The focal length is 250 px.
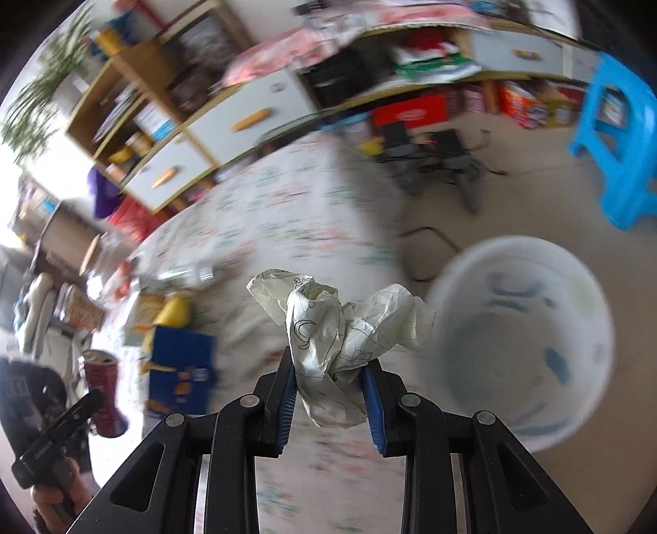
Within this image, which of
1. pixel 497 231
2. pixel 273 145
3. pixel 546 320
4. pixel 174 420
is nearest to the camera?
pixel 174 420

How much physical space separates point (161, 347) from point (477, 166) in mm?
820

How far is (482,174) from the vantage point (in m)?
0.570

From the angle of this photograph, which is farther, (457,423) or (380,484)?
(380,484)

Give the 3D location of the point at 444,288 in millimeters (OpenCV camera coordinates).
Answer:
(99, -1, 204)

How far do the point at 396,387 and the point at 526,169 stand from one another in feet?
2.644

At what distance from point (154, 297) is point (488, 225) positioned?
67.4 centimetres

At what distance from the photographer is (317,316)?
10.2cm

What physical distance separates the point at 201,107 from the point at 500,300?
2.958ft

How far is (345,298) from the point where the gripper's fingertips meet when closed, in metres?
0.094

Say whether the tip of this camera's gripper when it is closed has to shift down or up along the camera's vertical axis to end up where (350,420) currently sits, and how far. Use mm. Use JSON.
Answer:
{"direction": "down", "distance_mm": 27}

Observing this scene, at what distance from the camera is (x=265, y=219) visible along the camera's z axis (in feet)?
1.011

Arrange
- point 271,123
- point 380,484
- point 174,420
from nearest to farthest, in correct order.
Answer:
point 174,420 < point 380,484 < point 271,123

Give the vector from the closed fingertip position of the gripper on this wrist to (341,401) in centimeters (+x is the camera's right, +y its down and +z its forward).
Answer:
(0.4, 1.5, -2.2)

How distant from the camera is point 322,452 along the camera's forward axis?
169 millimetres

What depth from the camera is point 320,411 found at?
11.0 cm

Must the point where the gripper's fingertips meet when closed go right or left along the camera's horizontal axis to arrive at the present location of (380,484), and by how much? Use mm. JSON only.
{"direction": "right", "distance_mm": 35}

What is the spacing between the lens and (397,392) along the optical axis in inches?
3.41

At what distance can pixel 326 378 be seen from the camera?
10.2 cm

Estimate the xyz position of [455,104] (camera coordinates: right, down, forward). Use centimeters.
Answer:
(47.2, -69.1, 67.3)

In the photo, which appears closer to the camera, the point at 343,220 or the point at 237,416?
the point at 237,416

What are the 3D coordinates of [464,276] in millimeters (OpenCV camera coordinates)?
(124, -12, 209)

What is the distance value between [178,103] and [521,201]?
1.063m

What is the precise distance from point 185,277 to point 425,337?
0.934 ft

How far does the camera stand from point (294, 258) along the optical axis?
260 mm

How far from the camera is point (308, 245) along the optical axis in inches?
10.23
